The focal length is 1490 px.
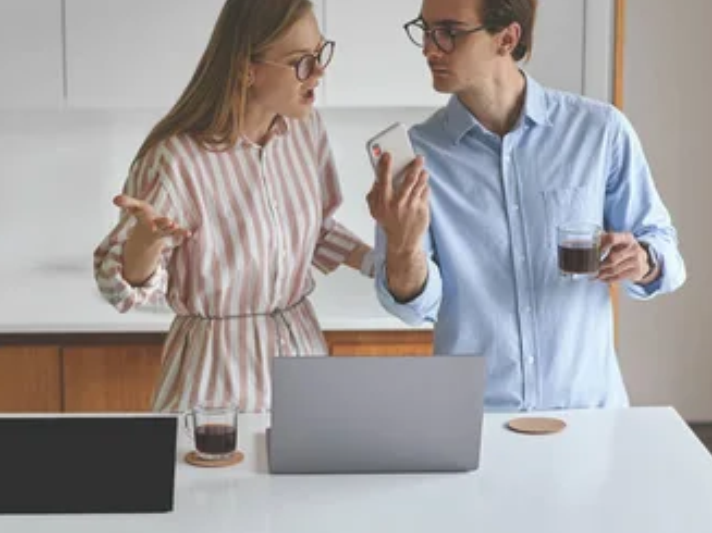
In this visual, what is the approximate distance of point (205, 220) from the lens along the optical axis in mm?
2924

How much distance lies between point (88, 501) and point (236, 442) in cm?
33

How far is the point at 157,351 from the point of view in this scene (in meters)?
3.98

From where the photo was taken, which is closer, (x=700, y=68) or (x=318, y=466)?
(x=318, y=466)

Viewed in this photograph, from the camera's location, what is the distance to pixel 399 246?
2.65 meters

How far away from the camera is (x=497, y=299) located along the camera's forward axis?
9.50 feet

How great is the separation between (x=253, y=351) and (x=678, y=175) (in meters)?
2.84

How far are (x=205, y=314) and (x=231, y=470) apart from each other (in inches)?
23.5

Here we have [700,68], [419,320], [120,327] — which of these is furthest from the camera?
[700,68]

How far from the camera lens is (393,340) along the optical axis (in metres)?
4.06

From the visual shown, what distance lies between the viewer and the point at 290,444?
2.39m

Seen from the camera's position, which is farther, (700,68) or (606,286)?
(700,68)

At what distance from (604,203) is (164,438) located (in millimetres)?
987

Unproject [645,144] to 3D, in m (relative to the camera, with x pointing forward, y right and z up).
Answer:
(5.39, 1.03, 0.43)

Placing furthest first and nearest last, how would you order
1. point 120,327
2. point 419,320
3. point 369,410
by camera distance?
point 120,327 → point 419,320 → point 369,410

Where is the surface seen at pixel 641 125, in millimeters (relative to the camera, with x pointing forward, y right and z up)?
(5378, 1008, 503)

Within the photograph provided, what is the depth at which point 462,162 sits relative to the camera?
292 cm

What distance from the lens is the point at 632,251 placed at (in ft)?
8.81

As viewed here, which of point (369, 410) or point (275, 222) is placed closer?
point (369, 410)

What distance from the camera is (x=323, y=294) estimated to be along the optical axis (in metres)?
4.37

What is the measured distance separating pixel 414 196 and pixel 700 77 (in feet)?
9.96

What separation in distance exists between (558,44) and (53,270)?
1.64 metres

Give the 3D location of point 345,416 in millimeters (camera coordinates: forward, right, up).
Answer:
(2362, -18, -236)
